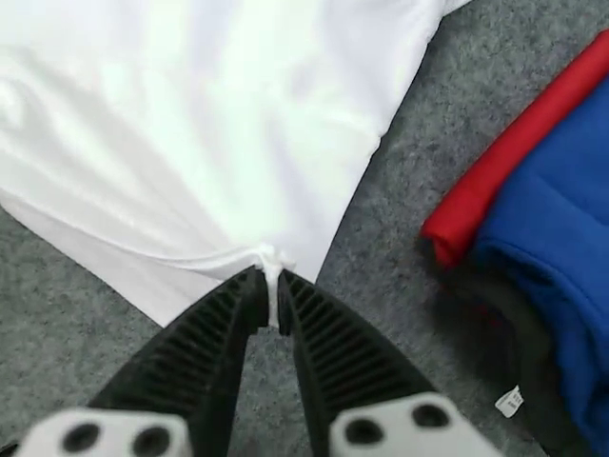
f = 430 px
Query: Can you tell how far pixel (431,311) is from the camera? Use cm. No need to be exact. Say it as you would aloud.
Result: twenty-two centimetres
Query: Estimate the distance from the camera to pixel (274,85). Use cm. No need to be exact. Say it as you would aloud.
Result: eighteen centimetres
Query: Find the distance between pixel (324,308) and the camera. Use cm. No need to be exact. Say it as you would aloud.
Result: eleven centimetres
Query: Could you estimate how far pixel (561,272) is from the camera? Use cm. No need to be exact. Say it as you would aloud.
Result: fifteen centimetres
Query: Can you tell if pixel (512,373) is closer to the camera than pixel (67,22)?
Result: no
Query: Find out if pixel (330,138) is farther than 7 centimetres from the camera
Result: yes
